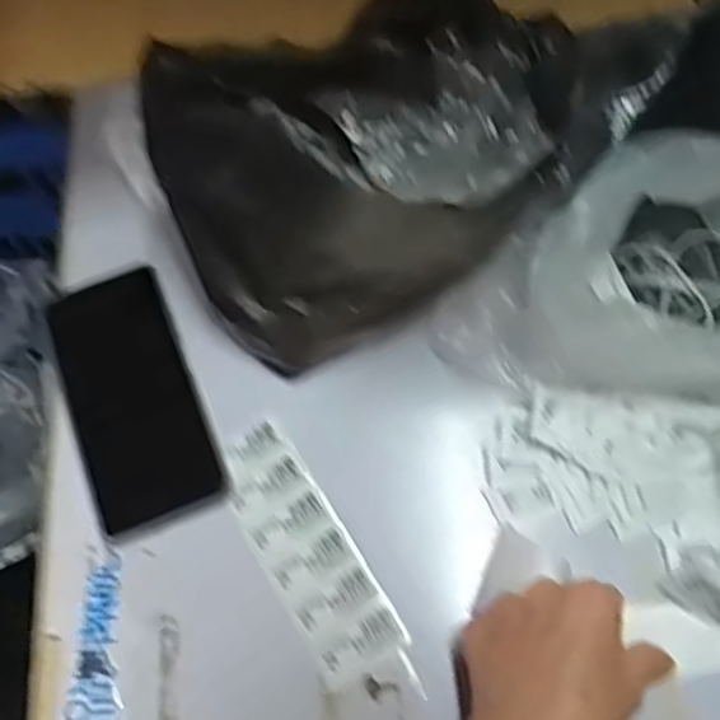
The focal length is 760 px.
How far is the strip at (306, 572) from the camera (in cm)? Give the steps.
Opposite edges: (240, 436), (373, 670)
Actual size ≈ 15.4 cm
Apparent size = sqrt((373 - 240)^2 + (670 - 436)^2) = 269 px
Depth = focal length * actual size / apparent size = 760 * 15.4 / 269 = 43.5 cm
